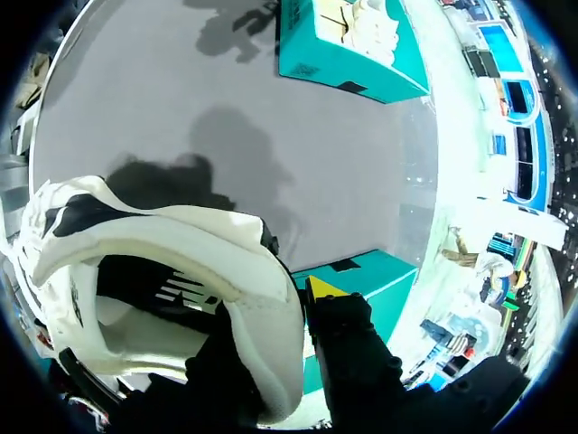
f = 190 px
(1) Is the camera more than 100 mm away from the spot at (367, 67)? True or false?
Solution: true
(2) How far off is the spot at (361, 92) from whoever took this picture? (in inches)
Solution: It's about 13.9 in away.
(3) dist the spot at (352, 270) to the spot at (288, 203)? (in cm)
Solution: Estimated: 20.0 cm.
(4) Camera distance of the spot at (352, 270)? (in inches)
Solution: It's about 15.1 in away.
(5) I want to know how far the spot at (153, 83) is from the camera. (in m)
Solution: Roughly 0.211 m from the viewpoint.
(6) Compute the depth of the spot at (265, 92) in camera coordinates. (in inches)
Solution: Estimated at 11.6 in.
